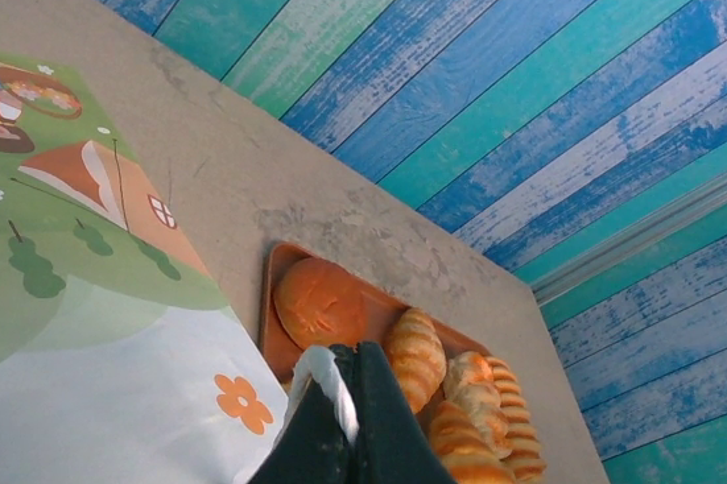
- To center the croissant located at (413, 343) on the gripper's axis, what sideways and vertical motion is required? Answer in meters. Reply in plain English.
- In the tool frame, pointing the fingers straight at the croissant located at (413, 343) calls for a shift of 0.062 m right and 0.299 m down.
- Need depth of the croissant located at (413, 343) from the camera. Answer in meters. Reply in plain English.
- The camera is separated from the croissant located at (413, 343) by 0.519 m.
